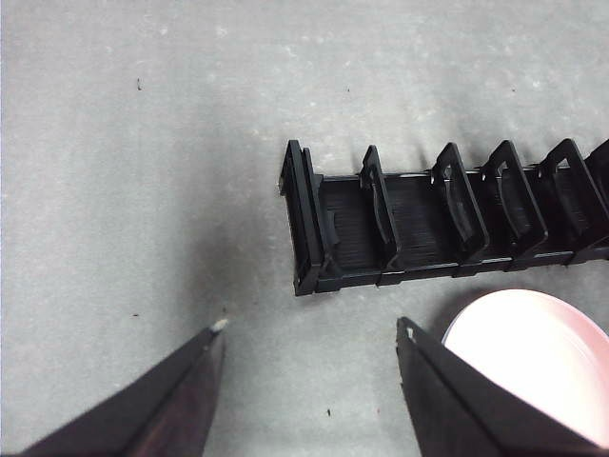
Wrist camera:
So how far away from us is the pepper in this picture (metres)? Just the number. Not in the image.
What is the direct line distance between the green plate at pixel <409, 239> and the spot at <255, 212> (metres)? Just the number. Can't see any green plate.
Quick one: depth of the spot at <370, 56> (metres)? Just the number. 0.551
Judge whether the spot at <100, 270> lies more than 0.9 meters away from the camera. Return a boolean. False
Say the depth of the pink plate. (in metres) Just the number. 0.420
